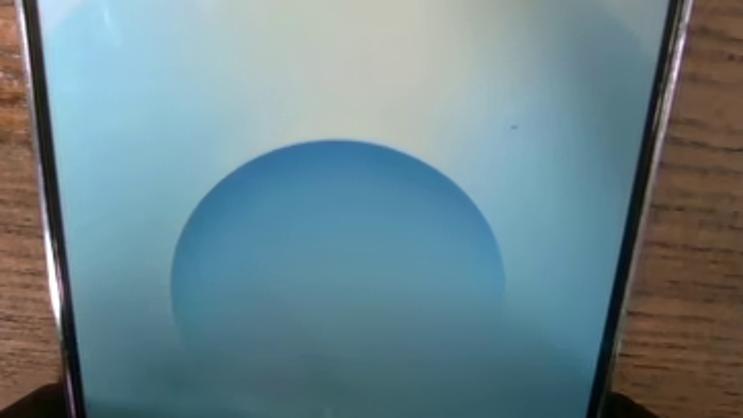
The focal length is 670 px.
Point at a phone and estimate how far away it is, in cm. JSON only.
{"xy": [351, 70], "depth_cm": 7.1}
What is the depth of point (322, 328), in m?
0.082
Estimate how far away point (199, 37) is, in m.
0.070
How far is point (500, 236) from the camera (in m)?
0.078
